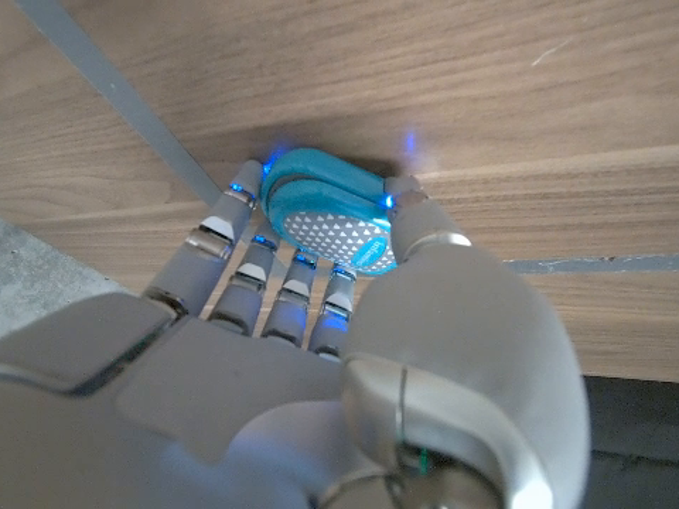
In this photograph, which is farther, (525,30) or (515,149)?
(515,149)

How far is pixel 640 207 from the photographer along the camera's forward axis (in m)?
0.136

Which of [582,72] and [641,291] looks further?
[641,291]

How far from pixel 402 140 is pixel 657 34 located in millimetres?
74

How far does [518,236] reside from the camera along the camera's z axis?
16.1 centimetres

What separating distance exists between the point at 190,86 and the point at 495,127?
0.114m

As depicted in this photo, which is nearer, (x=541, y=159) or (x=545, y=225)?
(x=541, y=159)

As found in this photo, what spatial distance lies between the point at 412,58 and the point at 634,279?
0.175 m

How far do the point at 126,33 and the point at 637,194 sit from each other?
20.1 centimetres

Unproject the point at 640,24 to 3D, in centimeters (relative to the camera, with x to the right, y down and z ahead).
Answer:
(8.2, -5.8, 8.8)

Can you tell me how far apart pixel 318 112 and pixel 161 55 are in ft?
0.187

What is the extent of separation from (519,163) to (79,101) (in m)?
0.180

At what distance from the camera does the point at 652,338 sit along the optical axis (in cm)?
23.1

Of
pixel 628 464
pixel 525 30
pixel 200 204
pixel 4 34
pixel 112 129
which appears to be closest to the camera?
pixel 525 30

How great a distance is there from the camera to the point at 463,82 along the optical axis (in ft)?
0.344

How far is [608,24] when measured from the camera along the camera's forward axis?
8.8cm

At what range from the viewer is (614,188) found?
13.1 centimetres

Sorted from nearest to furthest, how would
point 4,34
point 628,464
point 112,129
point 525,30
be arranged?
point 525,30 → point 4,34 → point 112,129 → point 628,464

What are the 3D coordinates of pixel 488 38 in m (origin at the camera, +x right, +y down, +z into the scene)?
(0.044, -0.059, 0.094)

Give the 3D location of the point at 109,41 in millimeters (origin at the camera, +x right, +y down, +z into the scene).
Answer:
(-79, -68, 109)

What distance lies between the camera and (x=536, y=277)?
0.187m

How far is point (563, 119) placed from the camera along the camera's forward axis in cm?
11.1

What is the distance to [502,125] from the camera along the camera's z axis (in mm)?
115
